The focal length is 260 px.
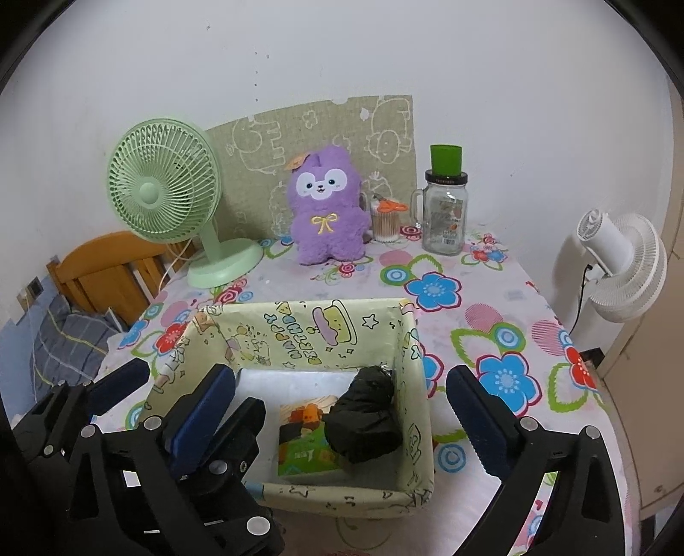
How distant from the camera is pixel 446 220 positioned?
1.285ft

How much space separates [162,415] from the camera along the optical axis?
15.2 centimetres

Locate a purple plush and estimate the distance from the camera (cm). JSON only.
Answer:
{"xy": [326, 205], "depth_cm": 42.1}

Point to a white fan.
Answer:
[619, 265]

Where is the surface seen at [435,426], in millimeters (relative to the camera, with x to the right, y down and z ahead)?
(87, 121, 205)

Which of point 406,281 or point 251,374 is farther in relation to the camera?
point 406,281

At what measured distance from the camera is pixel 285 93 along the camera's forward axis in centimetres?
39.5

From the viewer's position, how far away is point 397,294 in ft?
1.20

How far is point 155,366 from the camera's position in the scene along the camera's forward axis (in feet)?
0.99

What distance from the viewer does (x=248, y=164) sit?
0.49m

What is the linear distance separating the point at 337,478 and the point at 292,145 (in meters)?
0.54

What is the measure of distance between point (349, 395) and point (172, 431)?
152 mm

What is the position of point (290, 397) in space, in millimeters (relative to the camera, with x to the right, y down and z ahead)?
(-49, 103, 244)

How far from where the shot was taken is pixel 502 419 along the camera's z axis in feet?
0.22

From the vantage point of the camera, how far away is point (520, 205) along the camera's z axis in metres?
0.49

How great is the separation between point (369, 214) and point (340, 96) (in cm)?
24.3

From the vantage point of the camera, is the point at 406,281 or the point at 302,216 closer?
the point at 406,281

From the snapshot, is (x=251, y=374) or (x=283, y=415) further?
(x=251, y=374)

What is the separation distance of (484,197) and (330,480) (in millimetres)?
586
